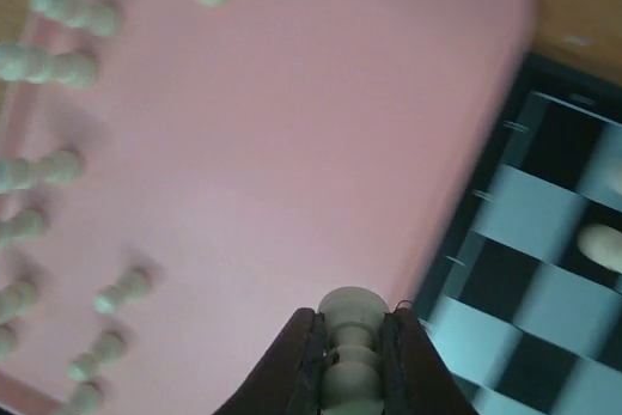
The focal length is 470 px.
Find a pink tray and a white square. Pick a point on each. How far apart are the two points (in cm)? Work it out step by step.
Pink tray: at (280, 140), depth ≈ 22.6 cm
White square: at (474, 342), depth ≈ 20.7 cm
Offset across the image ≈ 12.7 cm
Depth offset = 22.6 − 20.7 = 1.9 cm
Total distance = √(offset across the image² + depth offset²) = √(12.7² + 1.9²) = 12.8 cm
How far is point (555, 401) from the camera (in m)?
0.203
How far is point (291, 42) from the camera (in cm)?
22.1
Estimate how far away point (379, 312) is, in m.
0.102
